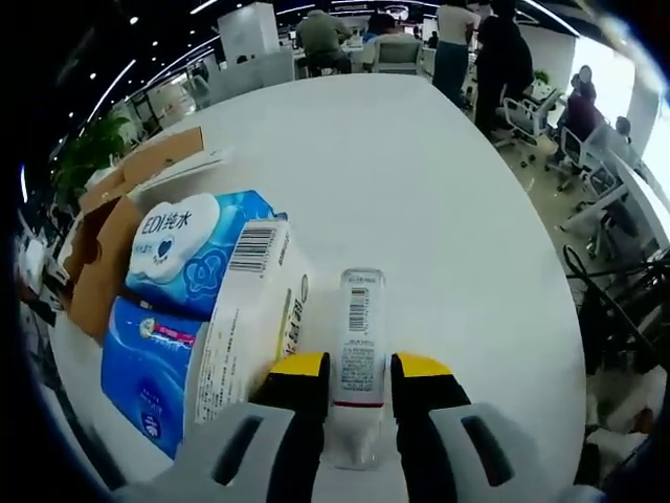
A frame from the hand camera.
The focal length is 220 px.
Query: Tell me: the spot at pixel 381,261 or the spot at pixel 382,125, which is nearer the camera?
Result: The spot at pixel 381,261
Query: In this picture, how far from the camera is the spot at pixel 219,224?
Result: 13.1 cm
Query: At what distance from the camera does the spot at pixel 520,177 appear?
Result: 149.3 cm
Query: Work out how far the spot at pixel 324,280 is from the camera's viewpoint.
Result: 17.2 cm
